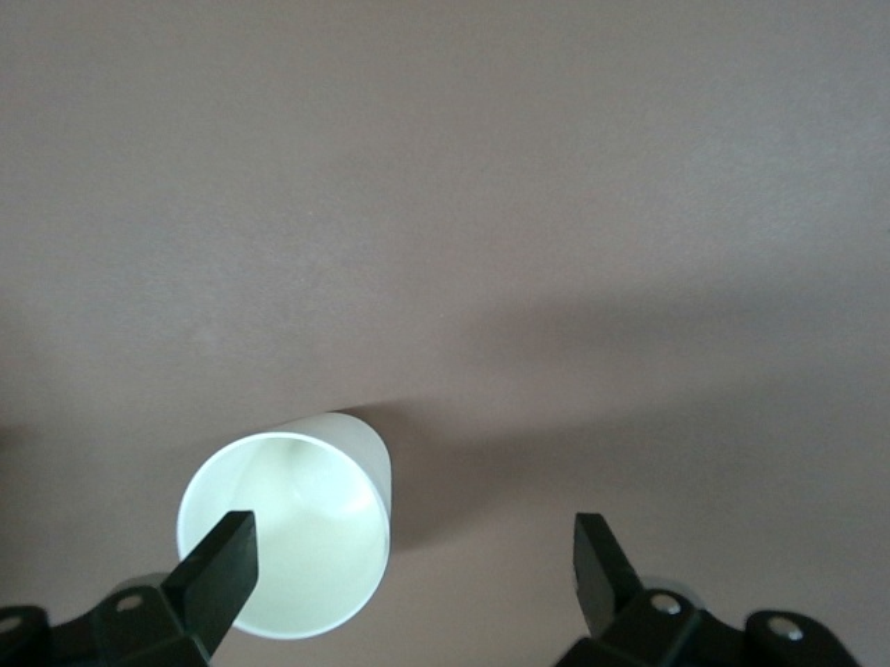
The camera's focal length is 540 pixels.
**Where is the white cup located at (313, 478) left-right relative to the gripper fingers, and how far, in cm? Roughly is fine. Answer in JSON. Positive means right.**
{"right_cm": -6}

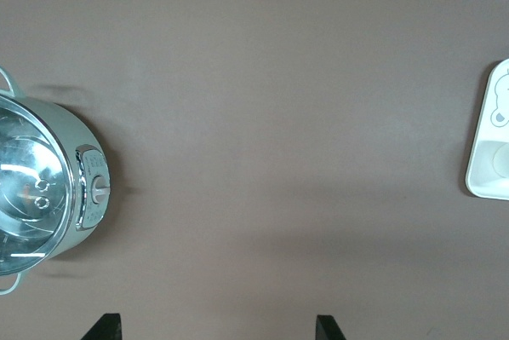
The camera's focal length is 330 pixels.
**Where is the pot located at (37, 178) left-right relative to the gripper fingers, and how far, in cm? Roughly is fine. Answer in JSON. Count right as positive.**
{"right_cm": -29}

